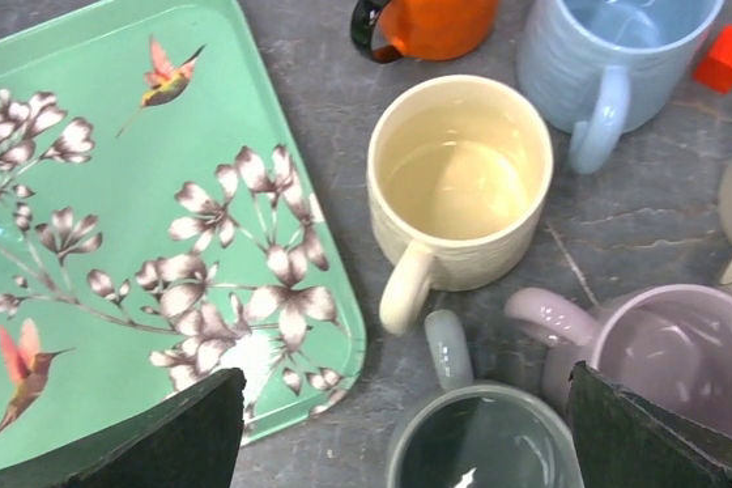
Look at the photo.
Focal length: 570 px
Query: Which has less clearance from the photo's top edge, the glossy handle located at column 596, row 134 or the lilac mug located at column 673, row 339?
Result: the glossy handle
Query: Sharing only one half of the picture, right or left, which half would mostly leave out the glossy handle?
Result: left
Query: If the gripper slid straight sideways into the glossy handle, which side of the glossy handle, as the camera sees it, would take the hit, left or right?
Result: left
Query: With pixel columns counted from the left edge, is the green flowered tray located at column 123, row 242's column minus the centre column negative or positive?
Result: negative
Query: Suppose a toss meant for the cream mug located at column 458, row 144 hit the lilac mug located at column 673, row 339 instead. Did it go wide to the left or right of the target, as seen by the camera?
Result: right
